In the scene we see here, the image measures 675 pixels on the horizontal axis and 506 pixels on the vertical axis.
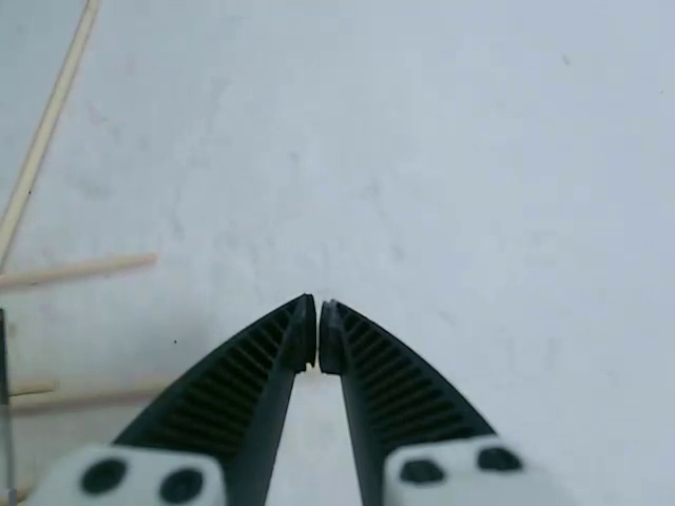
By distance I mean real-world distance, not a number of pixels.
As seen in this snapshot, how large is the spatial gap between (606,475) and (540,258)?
93 millimetres

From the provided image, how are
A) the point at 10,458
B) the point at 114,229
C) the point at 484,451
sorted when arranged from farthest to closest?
the point at 114,229 > the point at 10,458 > the point at 484,451

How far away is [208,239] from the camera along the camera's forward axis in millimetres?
212

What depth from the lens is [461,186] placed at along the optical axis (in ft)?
0.770

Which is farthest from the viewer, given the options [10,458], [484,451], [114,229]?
[114,229]

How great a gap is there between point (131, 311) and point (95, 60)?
140 millimetres

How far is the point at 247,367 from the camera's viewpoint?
0.349 ft

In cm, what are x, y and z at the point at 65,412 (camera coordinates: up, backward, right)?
(-6.0, -17.9, -10.6)

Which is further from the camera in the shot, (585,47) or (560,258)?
(585,47)

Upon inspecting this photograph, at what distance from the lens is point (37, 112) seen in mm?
231

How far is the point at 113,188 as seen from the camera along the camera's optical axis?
0.717 ft

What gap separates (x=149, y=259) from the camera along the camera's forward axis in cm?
20.6

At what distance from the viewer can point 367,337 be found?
118 millimetres

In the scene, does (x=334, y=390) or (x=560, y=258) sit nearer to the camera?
(x=334, y=390)

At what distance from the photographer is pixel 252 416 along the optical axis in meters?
0.091

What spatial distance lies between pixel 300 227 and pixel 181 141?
0.073m

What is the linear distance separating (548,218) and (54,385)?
0.741 ft

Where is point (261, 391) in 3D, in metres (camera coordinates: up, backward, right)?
(-0.029, -0.099, -0.018)

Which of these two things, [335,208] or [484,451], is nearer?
[484,451]

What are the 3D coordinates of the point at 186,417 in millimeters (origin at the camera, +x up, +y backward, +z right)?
(-31, -90, -31)

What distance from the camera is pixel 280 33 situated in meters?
0.265

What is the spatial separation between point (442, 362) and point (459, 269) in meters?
0.044

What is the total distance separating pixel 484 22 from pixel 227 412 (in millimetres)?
273
